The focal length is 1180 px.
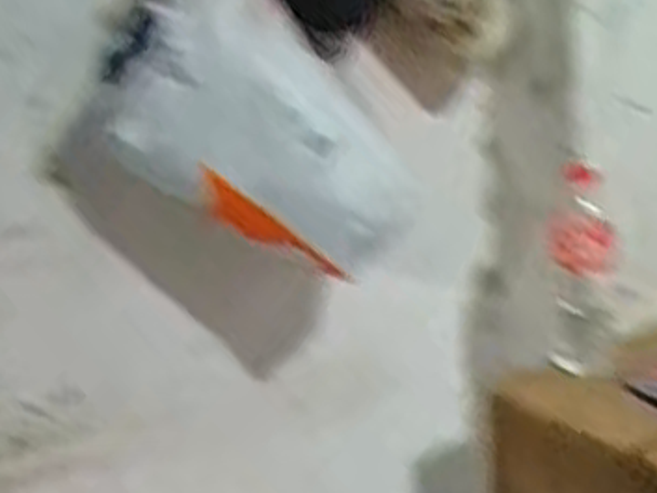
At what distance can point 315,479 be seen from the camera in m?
1.528

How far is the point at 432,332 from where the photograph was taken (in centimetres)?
148.9

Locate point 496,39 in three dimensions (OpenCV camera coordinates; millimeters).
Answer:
(189, -232, 1347)

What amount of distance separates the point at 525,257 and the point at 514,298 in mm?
57

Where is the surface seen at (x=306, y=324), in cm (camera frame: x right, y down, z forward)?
(-2.6, 9.2, 139.5)

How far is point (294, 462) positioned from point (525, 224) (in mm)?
417

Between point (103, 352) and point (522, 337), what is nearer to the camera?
point (103, 352)

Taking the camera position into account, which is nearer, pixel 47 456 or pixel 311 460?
pixel 47 456

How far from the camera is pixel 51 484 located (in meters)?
1.312

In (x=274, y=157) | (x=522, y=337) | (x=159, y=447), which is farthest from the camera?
(x=522, y=337)

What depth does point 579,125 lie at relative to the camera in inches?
52.43

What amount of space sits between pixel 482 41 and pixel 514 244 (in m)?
0.274

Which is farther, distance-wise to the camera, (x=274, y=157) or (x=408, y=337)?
(x=408, y=337)

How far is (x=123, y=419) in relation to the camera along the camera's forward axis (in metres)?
1.349

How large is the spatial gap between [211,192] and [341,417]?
0.393 metres

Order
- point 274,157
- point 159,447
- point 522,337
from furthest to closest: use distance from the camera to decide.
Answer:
point 522,337
point 159,447
point 274,157

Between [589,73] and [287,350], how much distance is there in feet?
1.552

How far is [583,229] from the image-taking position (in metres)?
1.275

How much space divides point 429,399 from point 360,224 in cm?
36.9

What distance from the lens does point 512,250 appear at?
1.482m

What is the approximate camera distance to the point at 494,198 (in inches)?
57.14

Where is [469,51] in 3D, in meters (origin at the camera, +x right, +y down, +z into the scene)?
(0.160, -0.221, 1.354)

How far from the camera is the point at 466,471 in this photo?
5.277 feet
